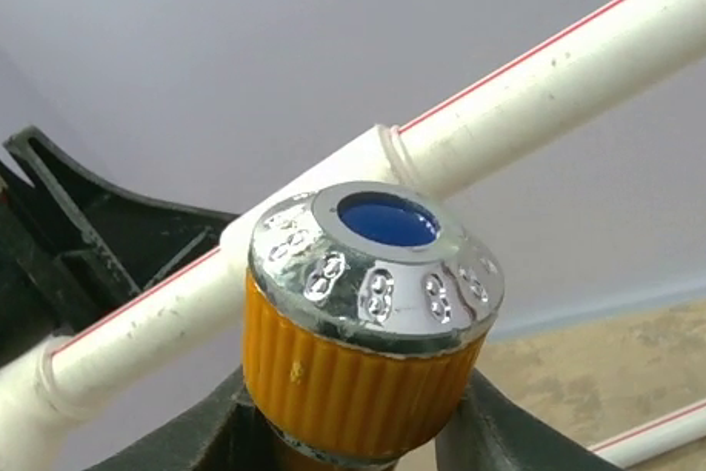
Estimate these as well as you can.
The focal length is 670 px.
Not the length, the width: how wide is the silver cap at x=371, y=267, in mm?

Something like 37mm.

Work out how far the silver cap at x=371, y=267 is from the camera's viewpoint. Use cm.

That's 9.3cm.

